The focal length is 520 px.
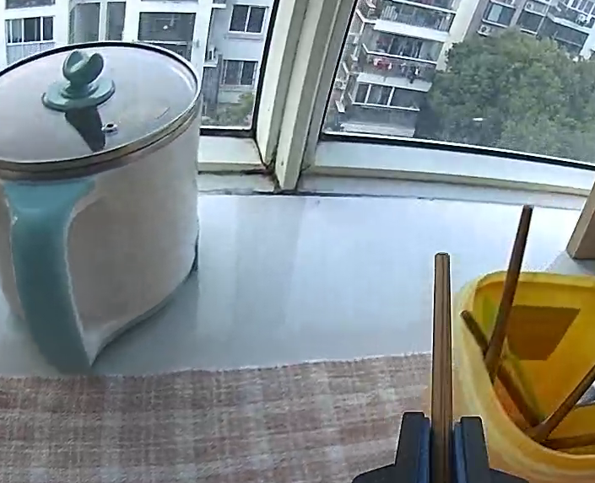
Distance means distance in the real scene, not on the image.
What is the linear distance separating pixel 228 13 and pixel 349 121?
0.583 ft

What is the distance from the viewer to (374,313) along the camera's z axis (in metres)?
0.414

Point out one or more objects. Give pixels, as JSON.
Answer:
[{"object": "chopstick", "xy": [441, 340]}]

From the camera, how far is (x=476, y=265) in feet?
1.566

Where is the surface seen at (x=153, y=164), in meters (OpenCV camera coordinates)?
(-0.086, -0.045, 0.296)

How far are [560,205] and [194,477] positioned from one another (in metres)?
0.532

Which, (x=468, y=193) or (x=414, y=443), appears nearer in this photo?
(x=414, y=443)

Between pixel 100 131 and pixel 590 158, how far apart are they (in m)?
0.614

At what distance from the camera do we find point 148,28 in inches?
17.67

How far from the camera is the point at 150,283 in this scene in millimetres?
352

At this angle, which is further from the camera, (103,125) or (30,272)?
(103,125)

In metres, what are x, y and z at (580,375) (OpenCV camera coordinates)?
(0.185, 0.088, 0.299)

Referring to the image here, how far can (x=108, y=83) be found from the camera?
0.322 m

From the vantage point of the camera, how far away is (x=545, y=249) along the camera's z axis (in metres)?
0.517

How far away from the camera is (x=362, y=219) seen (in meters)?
0.506

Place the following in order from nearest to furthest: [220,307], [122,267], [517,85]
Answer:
1. [122,267]
2. [220,307]
3. [517,85]

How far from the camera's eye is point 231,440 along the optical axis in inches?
12.37

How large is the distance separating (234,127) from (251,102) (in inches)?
1.27
